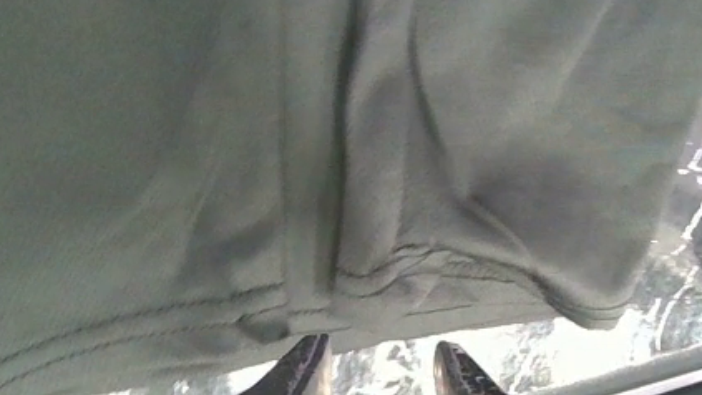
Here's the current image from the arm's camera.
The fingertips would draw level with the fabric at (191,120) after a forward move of 4 cm.
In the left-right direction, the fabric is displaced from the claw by 4 cm left.
